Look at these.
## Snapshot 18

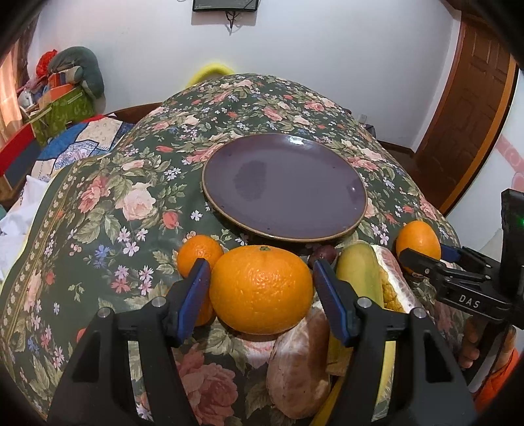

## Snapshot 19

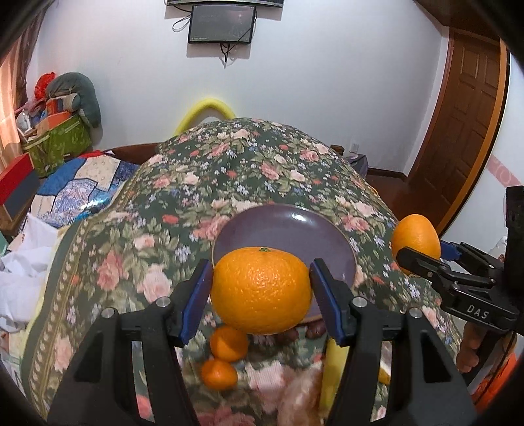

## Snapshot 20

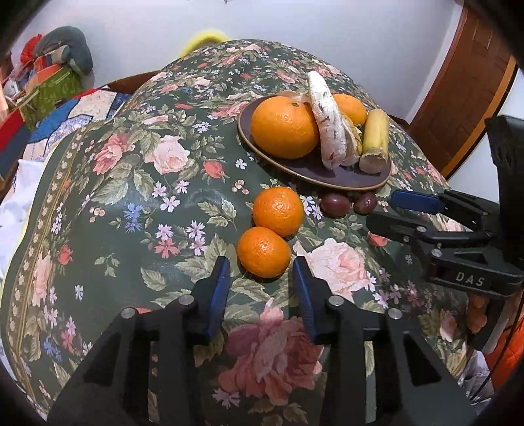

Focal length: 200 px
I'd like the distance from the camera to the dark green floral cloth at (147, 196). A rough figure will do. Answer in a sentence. The dark green floral cloth at (147, 196) sits 139 mm from the camera.
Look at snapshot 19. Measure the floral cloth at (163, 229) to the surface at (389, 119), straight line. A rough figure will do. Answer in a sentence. The real-world distance between the floral cloth at (163, 229) and the surface at (389, 119) is approximately 2005 mm.
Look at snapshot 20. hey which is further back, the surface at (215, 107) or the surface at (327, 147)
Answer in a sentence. For the surface at (215, 107) versus the surface at (327, 147), the deeper object is the surface at (215, 107).
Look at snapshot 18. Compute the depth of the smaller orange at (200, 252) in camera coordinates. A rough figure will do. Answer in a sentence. Along the camera's viewing axis, the smaller orange at (200, 252) is 130 mm out.
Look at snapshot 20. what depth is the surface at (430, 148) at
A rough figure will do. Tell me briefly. The depth of the surface at (430, 148) is 1446 mm.
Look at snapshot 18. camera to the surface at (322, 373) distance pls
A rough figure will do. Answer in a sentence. The photo places the surface at (322, 373) at a depth of 92 mm.
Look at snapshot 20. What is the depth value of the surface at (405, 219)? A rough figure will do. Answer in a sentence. The surface at (405, 219) has a depth from the camera of 118 mm.
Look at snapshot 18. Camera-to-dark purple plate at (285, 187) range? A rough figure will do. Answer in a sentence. The distance from the camera to the dark purple plate at (285, 187) comes out to 238 mm.
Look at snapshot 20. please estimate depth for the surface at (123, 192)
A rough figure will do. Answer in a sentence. Measured from the camera, the surface at (123, 192) is 132 mm away.
